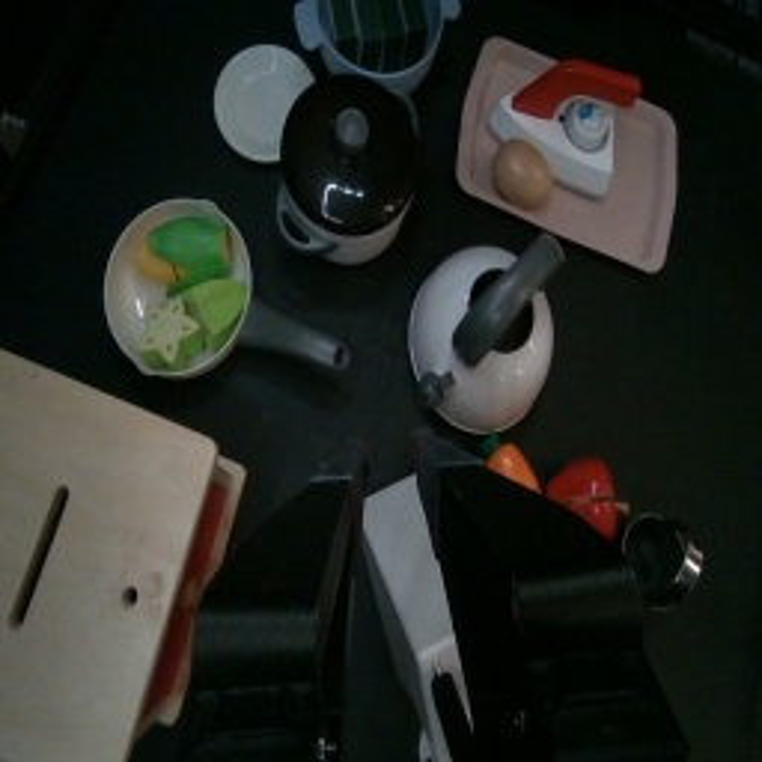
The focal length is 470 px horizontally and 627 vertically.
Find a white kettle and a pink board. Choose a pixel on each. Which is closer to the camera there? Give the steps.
White kettle: pixel (486, 334), depth: about 30.1 cm
Pink board: pixel (641, 180), depth: about 46.0 cm
Compare the depths: 30.1 < 46.0
Closer to the camera: white kettle
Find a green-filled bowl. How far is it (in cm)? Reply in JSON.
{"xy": [180, 284], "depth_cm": 37.2}
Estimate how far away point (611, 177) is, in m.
0.457
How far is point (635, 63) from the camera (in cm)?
48.7
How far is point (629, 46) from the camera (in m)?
0.490
